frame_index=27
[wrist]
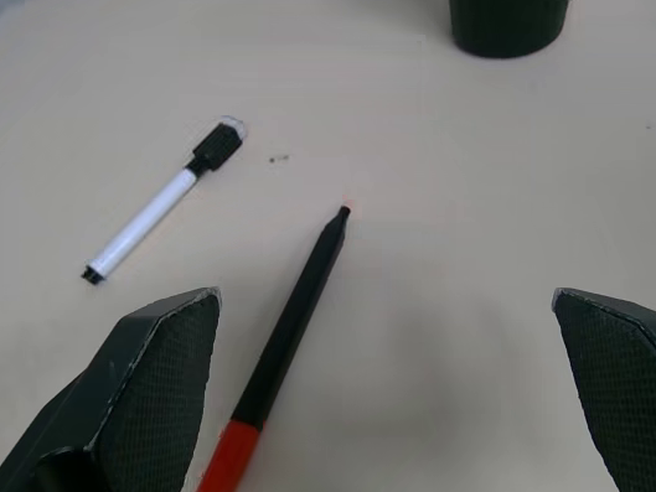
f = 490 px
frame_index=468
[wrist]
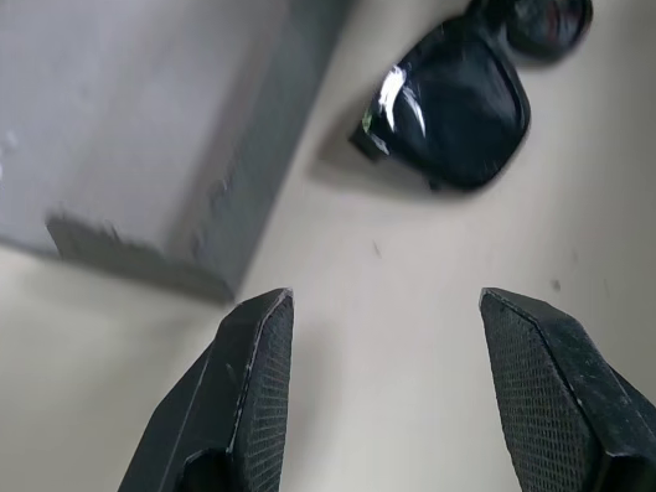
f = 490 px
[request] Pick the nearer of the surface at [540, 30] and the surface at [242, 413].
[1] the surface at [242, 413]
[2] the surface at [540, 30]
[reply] 1
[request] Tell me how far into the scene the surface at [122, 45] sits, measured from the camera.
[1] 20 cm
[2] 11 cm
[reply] 1
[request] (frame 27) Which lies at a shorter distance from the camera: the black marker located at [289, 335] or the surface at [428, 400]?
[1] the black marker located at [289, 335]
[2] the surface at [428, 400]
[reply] 2
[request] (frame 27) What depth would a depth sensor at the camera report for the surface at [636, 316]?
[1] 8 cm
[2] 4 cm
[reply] 1
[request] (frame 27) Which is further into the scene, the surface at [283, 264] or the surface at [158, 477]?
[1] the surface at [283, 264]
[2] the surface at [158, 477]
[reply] 1
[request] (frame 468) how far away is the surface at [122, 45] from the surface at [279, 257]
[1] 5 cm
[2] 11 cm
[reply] 2
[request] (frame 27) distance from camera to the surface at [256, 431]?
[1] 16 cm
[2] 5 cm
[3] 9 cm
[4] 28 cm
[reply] 1
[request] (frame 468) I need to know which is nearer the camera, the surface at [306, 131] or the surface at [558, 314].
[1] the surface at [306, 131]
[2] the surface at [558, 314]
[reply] 2
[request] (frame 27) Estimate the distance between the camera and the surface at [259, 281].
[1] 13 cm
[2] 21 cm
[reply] 2
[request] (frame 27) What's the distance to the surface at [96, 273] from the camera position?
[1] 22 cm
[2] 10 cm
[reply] 1
